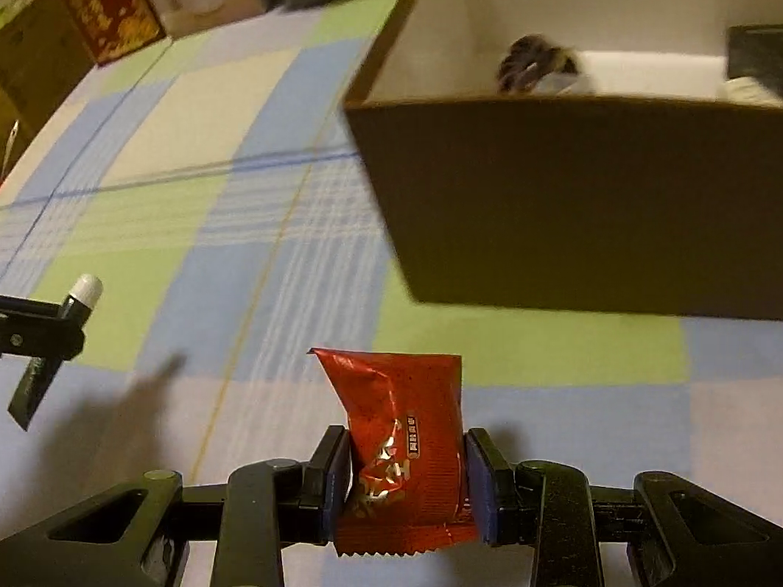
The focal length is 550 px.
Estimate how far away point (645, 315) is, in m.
0.241
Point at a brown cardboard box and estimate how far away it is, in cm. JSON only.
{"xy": [663, 211], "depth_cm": 18.7}
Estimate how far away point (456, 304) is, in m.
0.269
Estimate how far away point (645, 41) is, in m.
0.350
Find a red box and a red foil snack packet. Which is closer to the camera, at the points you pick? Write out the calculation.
Red box: pixel (103, 1), depth ≈ 52.9 cm
Red foil snack packet: pixel (399, 447), depth ≈ 12.8 cm
Comparison: 12.8 < 52.9
Closer: red foil snack packet
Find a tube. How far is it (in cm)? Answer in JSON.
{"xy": [72, 313], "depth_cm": 23.9}
